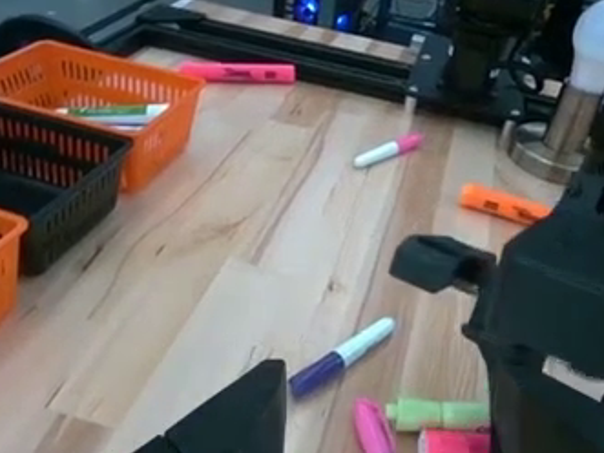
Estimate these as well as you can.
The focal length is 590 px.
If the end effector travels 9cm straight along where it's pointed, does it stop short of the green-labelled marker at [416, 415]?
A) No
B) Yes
B)

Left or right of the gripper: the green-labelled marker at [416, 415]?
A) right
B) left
A)

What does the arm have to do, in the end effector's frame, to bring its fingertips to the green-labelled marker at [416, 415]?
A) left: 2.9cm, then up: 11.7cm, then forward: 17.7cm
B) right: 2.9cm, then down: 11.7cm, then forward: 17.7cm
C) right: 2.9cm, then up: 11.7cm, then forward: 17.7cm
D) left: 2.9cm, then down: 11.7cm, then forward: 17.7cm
B)

